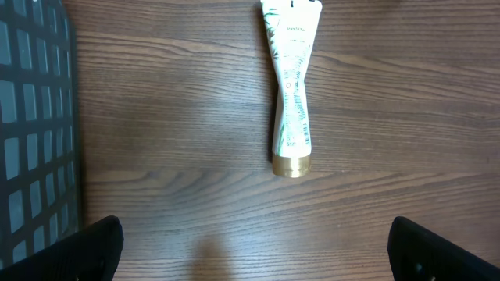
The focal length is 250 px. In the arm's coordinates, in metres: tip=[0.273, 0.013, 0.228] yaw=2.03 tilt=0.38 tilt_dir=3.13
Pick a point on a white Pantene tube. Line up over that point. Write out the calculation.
White Pantene tube: at (291, 16)
Going straight down, the gripper lands at: (217, 145)
Error right in the picture ≈ 0.080 m
Error up in the picture ≈ 0.150 m
Picture right, in the arm's axes = (cos(yaw), sin(yaw)) = (cos(2.03), sin(2.03)) = (-0.443, 0.896)
Picture up, in the arm's axes = (-sin(yaw), cos(yaw)) = (-0.896, -0.443)
Move = error right × picture right + error up × picture up = 0.080 × (-0.443, 0.896) + 0.150 × (-0.896, -0.443) = (-0.170, 0.005) m
New position = tip + move = (0.273, 0.013) + (-0.170, 0.005) = (0.103, 0.018) m
Length of the move = √((-0.170)² + 0.005²) = 0.170 m
Lined up already (within 0.02 m)? 0.170 ≥ 0.02, so no
